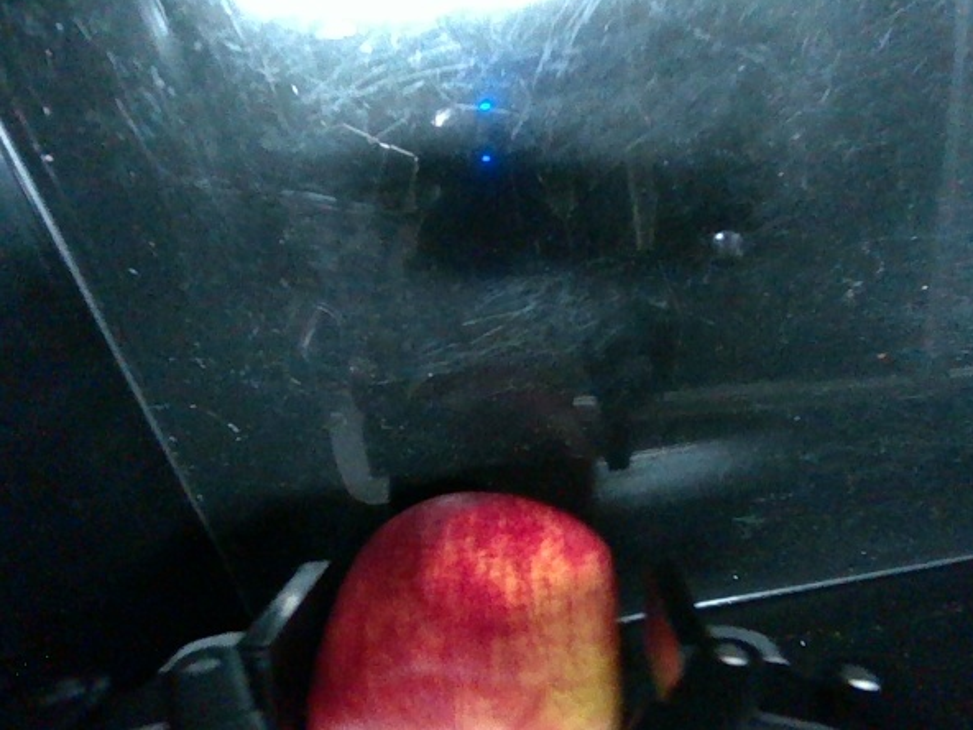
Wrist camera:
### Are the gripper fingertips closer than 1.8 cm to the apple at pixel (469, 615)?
no

